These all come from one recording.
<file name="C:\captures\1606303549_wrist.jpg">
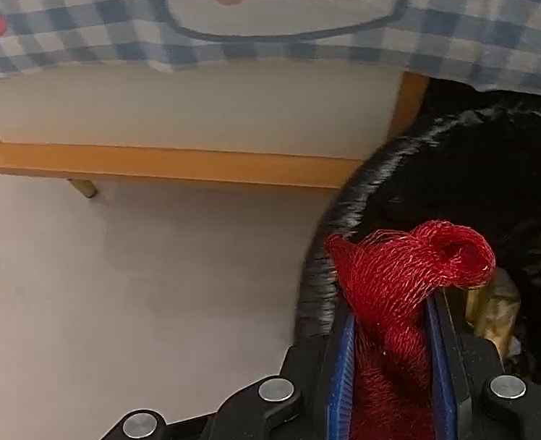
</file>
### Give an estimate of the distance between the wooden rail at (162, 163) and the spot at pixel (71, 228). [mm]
Around 254 millimeters.

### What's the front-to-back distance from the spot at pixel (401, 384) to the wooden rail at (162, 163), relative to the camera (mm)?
Around 263 millimeters.

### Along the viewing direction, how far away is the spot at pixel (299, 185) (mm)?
Around 346 millimeters.

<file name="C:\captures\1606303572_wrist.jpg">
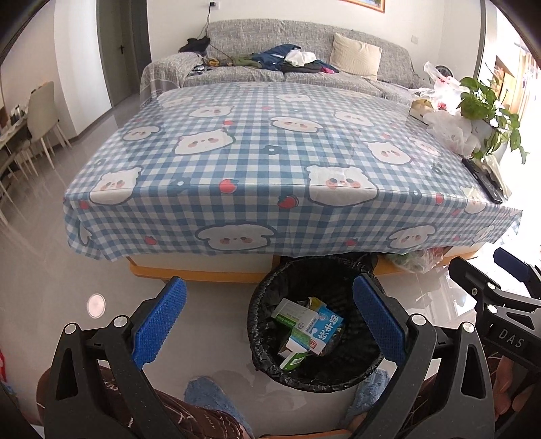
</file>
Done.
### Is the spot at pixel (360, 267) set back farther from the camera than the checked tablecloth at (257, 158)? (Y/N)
Y.

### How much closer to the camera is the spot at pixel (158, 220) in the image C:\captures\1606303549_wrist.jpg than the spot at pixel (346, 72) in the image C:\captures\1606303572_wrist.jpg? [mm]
737 millimeters.

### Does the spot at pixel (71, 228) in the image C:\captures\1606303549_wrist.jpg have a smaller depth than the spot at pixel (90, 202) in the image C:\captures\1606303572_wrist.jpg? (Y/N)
N.

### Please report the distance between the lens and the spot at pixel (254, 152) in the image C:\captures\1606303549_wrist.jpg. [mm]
Around 347 millimeters.

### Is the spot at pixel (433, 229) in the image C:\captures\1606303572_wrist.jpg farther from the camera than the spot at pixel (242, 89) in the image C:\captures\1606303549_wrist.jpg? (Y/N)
Y.

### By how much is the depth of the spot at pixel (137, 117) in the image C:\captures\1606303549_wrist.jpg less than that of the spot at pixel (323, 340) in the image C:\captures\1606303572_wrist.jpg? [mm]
85 millimeters.

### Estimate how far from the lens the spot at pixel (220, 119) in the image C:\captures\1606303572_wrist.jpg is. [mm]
Around 387 millimeters.

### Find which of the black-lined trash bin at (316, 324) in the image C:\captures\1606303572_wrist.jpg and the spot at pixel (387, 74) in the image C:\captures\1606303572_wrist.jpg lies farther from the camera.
The spot at pixel (387, 74) in the image C:\captures\1606303572_wrist.jpg.

